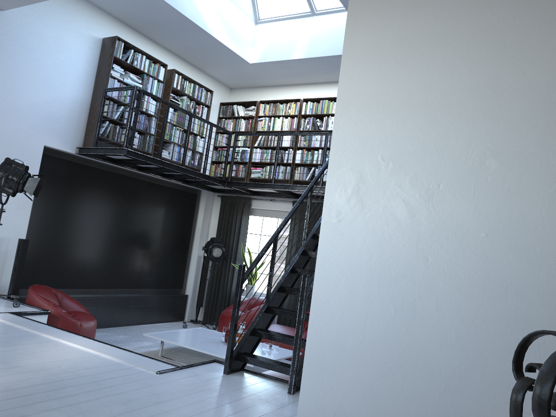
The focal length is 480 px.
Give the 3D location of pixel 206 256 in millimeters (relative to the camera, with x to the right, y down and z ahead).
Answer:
(-1230, 1160, 8290)

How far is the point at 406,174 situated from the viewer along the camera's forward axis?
9.10 ft

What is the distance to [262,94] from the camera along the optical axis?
9149mm

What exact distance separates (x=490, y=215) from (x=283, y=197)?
6083mm

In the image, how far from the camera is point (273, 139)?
852cm

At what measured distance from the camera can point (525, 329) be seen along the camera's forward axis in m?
2.35

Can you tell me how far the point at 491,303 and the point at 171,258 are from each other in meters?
6.79

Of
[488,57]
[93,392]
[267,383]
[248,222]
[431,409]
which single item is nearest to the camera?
[431,409]

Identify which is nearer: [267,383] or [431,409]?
[431,409]

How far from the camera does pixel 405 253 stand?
2.70 meters

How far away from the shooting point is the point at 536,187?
7.97ft

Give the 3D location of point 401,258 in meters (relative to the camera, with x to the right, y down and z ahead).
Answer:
(0.69, 0.39, 2.70)

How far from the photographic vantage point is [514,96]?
256 cm

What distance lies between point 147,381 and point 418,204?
210 centimetres

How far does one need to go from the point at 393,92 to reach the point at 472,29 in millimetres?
544

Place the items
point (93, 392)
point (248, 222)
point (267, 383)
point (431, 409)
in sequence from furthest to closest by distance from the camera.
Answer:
point (248, 222), point (267, 383), point (93, 392), point (431, 409)

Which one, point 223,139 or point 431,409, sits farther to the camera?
point 223,139

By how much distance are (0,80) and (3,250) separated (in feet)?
6.63

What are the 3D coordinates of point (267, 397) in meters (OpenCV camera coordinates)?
(-0.07, 1.39, 3.22)

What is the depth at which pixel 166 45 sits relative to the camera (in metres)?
7.80

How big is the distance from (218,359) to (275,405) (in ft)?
11.2

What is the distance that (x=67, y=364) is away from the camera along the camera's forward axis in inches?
132

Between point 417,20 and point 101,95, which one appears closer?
point 417,20
